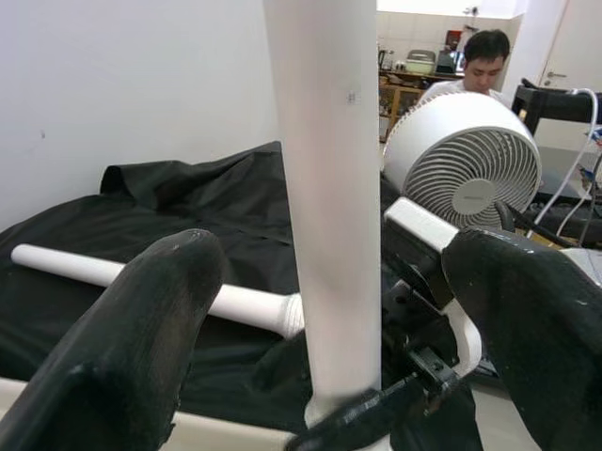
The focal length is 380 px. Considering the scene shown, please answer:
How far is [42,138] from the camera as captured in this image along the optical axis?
0.551 m

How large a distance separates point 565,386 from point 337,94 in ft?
0.317

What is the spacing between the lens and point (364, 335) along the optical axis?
166 millimetres

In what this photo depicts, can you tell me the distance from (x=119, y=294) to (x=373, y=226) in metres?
0.104

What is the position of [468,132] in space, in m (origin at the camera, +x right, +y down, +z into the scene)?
(0.204, -0.113, 0.477)

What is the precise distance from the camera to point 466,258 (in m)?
0.093

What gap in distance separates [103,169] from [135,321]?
693 mm

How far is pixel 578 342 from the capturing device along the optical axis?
0.198 ft

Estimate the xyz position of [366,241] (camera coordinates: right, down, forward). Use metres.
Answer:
(0.024, 0.007, 0.151)

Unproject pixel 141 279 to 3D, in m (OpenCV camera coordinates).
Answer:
(-0.030, 0.010, 0.069)

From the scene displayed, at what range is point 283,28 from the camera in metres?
0.117

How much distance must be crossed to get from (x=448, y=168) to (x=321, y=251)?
1.299 feet

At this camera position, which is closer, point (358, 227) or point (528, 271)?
point (528, 271)

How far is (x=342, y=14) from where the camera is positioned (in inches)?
4.52

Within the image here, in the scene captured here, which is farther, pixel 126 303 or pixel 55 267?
pixel 55 267

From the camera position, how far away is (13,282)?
0.451m

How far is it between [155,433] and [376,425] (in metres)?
0.136

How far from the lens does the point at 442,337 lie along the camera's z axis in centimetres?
19.6

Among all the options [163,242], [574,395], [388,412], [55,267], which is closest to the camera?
[574,395]

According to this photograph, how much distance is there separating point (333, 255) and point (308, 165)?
0.125 ft

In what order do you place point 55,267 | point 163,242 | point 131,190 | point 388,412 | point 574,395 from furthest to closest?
point 131,190 > point 55,267 > point 388,412 > point 163,242 > point 574,395

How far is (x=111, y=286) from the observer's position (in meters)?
0.070

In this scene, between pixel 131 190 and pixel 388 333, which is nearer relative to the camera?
pixel 388 333
